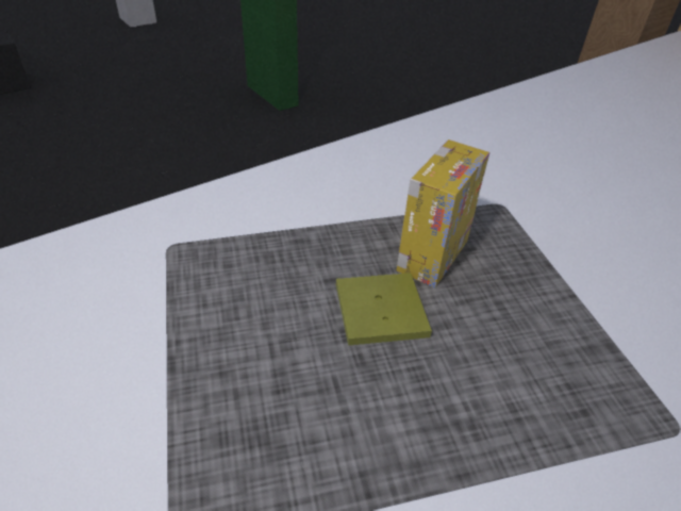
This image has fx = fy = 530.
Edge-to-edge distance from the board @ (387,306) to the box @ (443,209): 0.004m
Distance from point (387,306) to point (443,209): 0.128m
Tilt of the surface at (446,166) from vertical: 90 deg
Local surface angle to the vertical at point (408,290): 90 deg
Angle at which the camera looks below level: 42 deg
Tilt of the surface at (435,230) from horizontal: 90 deg
